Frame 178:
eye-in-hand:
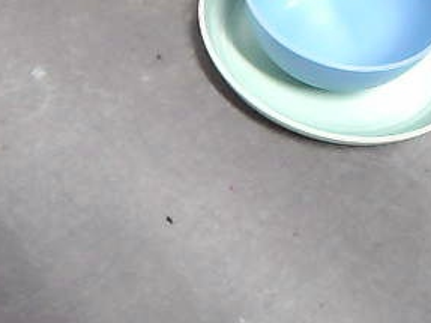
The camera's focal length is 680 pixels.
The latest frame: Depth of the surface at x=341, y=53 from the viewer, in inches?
18.4
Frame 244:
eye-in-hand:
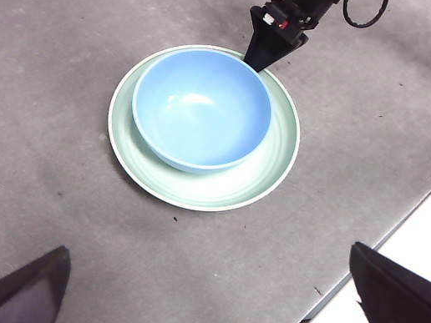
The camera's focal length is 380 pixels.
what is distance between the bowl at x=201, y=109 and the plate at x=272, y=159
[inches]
4.1
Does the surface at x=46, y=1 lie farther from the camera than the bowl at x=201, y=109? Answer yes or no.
Yes.
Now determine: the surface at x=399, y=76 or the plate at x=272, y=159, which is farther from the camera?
surface at x=399, y=76
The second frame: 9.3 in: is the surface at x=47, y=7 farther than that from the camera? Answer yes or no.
Yes.
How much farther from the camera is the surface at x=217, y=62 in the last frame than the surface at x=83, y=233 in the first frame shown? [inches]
2.4
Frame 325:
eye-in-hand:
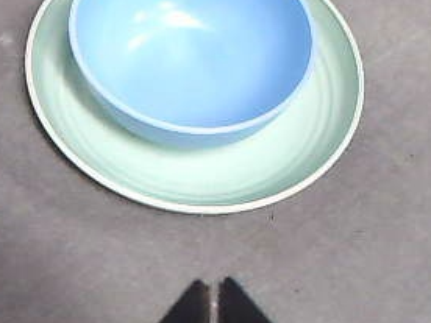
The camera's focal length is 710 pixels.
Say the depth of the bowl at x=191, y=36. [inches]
17.5
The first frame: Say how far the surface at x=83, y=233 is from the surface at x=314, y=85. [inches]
6.7
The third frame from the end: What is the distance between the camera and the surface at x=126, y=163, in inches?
16.4
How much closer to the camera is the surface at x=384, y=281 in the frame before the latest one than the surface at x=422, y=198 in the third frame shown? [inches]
12.7
